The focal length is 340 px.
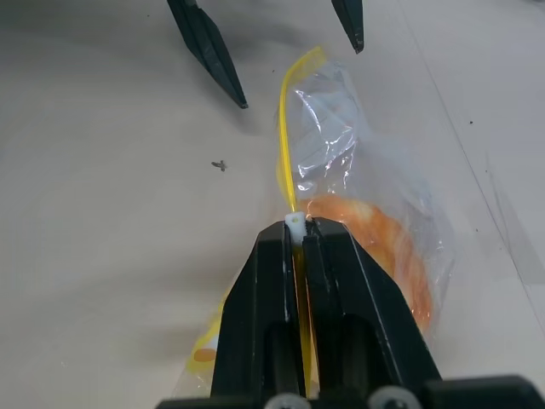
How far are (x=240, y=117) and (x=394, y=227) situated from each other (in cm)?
11.1

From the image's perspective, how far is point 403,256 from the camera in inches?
6.29

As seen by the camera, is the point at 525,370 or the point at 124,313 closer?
the point at 124,313

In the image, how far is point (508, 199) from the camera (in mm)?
269

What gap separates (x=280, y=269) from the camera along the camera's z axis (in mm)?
71

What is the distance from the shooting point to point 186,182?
17.8cm

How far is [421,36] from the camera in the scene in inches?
12.96

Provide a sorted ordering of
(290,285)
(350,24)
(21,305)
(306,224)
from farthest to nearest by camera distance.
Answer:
(350,24), (21,305), (306,224), (290,285)

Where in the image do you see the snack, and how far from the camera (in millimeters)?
(383, 247), 152 millimeters

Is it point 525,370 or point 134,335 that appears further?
point 525,370

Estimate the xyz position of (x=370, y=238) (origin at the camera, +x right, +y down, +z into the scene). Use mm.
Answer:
(44, 15, 147)

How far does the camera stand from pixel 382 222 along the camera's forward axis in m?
0.15

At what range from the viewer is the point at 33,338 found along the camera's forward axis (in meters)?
0.13

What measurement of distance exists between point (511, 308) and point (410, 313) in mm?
212

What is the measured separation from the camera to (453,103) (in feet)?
0.98

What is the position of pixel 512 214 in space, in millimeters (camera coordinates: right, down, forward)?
(192, 8, 263)

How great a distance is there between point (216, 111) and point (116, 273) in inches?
4.31
